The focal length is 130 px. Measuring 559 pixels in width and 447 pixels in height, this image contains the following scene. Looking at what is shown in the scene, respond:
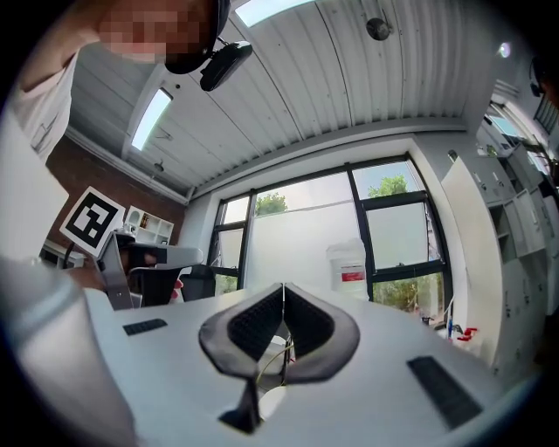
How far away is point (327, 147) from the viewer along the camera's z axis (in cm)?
150.5

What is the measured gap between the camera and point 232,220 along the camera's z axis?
89.60 inches

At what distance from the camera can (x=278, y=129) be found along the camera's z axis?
149.6 centimetres

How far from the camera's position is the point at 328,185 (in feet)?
5.461

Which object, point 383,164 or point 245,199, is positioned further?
point 245,199

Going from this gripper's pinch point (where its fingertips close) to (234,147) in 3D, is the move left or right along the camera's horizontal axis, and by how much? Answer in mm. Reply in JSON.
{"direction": "left", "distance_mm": 708}

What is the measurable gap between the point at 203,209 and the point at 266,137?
1738 mm

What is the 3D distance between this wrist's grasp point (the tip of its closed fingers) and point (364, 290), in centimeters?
84.0

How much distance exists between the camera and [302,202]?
176.0 centimetres

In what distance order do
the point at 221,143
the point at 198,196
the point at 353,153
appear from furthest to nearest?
the point at 198,196 > the point at 221,143 > the point at 353,153

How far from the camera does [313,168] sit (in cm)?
174.6

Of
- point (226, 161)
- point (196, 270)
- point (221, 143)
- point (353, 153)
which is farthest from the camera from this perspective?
point (226, 161)

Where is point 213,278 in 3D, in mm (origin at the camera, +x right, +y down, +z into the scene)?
(-835, 703, 1410)

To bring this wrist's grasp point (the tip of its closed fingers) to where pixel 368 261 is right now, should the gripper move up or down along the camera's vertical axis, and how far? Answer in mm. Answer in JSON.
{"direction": "down", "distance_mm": 346}

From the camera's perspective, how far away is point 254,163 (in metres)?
1.901

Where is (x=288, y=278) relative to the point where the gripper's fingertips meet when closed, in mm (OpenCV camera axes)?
(77, 640, 1384)

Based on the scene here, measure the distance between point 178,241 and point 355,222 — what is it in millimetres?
3372

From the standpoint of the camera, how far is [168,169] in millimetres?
2066

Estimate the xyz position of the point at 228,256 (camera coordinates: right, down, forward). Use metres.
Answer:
(-0.901, 0.604, 2.055)

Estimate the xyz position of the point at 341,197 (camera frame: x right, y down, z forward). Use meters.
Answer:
(0.728, -0.273, 1.530)

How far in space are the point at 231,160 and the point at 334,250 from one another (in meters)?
2.025

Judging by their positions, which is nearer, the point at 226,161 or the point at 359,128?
the point at 359,128

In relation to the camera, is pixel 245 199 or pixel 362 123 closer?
pixel 362 123

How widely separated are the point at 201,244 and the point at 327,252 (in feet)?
6.949

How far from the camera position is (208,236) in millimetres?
2202

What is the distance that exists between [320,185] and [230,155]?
4.775 feet

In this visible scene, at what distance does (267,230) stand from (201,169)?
5.652 ft
